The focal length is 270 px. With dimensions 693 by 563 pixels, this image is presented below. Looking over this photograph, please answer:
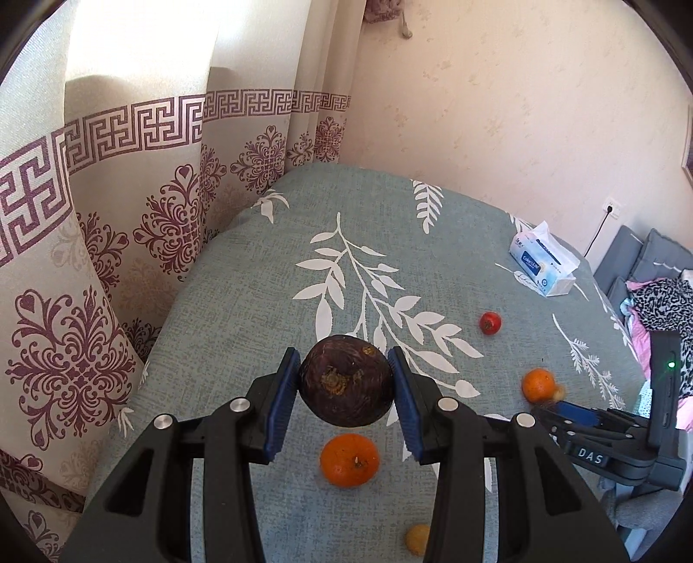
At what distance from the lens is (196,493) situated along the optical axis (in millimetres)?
109

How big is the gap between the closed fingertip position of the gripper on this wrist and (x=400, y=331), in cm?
14.4

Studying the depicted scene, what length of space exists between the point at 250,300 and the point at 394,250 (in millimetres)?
208

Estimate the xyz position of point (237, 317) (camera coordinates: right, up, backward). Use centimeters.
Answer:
(-9.3, -2.7, -21.8)

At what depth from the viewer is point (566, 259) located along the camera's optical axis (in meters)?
0.346

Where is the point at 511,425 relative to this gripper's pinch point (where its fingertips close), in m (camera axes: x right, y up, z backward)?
(0.051, -0.007, 0.070)

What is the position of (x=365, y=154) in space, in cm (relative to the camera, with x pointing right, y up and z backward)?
(9.4, 55.9, -103.9)

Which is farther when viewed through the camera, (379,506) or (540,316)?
(540,316)

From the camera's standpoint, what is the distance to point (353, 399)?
97mm

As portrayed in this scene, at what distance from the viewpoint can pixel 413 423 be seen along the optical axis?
70 millimetres

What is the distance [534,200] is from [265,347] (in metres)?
1.354

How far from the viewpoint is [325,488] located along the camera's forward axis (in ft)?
0.469

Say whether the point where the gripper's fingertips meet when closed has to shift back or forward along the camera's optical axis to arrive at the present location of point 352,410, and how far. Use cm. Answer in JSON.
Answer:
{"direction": "back", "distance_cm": 3.4}

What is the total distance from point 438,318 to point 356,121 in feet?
3.220

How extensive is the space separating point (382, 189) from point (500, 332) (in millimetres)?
330

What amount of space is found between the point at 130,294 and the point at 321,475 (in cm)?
29.2

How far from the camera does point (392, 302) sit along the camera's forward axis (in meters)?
0.286

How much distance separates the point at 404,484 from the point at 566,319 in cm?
37.5

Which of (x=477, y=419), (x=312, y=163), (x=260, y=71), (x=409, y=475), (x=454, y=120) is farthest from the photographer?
(x=454, y=120)

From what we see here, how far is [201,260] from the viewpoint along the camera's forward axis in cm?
25.9

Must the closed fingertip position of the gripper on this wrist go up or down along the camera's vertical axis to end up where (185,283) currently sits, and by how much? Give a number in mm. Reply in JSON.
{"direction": "up", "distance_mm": 38}

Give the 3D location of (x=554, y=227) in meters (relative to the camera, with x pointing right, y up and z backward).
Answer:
(1.106, 0.307, -1.055)

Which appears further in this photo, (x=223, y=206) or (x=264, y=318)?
(x=223, y=206)

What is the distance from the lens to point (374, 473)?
144mm

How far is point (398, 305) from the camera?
0.938ft

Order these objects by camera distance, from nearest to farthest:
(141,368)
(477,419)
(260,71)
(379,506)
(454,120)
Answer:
(477,419) → (379,506) → (141,368) → (260,71) → (454,120)

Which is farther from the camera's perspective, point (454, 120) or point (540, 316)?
point (454, 120)
